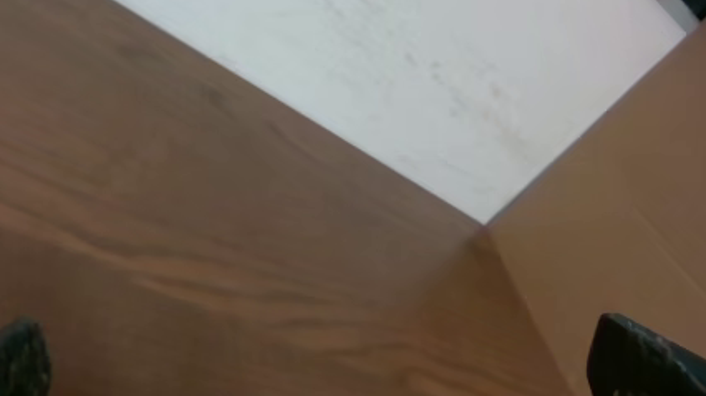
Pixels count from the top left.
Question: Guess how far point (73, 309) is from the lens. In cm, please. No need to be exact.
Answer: From where the picture was taken, point (73, 309) is about 26 cm away.

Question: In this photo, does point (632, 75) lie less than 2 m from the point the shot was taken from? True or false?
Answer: True

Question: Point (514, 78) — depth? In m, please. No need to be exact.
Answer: The depth of point (514, 78) is 0.65 m.

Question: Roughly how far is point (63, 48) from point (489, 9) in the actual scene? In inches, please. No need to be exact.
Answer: Going straight from point (63, 48) to point (489, 9) covers 17 in.

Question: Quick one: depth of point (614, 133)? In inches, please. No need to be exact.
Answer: Seen from the camera, point (614, 133) lies at a depth of 27 in.

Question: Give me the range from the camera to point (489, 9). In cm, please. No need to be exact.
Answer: The camera sees point (489, 9) at a depth of 59 cm.

